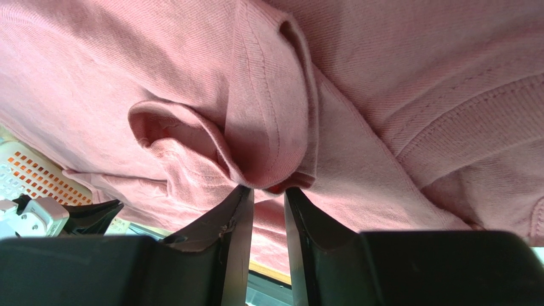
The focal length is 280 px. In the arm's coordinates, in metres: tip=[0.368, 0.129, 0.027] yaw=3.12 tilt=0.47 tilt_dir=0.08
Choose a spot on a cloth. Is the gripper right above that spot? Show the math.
Cloth: at (363, 101)
Going straight down, the gripper lands at: (275, 170)
Error right in the picture: about 0.034 m
Error up in the picture: about 0.066 m
Picture right, in the arm's axes = (cos(yaw), sin(yaw)) = (cos(3.12), sin(3.12)) = (-1.000, 0.022)
Picture up, in the arm's axes = (-sin(yaw), cos(yaw)) = (-0.022, -1.000)
Move = error right * picture right + error up * picture up = 0.034 * (-1.000, 0.022) + 0.066 * (-0.022, -1.000) = (-0.035, -0.065) m
Target = tip + move = (0.368, 0.129) + (-0.035, -0.065) = (0.333, 0.064) m
Length of the move = sqrt((-0.035)^2 + (-0.065)^2) = 0.074 m
Lined up (within 0.02 m)? 0.074 >= 0.02, so no
